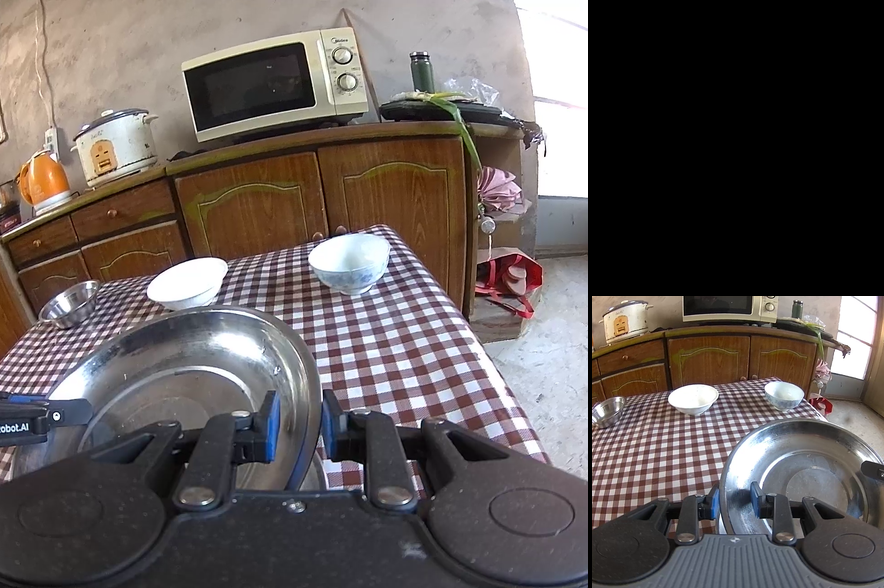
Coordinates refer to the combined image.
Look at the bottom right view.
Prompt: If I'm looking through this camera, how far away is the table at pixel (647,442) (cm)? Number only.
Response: 37.9

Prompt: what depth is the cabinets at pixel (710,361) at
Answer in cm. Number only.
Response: 69.0

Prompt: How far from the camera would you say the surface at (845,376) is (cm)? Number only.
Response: 156.9

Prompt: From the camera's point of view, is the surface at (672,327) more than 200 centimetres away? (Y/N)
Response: N

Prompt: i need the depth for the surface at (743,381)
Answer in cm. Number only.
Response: 76.7

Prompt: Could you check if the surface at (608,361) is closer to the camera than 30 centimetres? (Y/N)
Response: N

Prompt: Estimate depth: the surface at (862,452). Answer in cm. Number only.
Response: 17.5

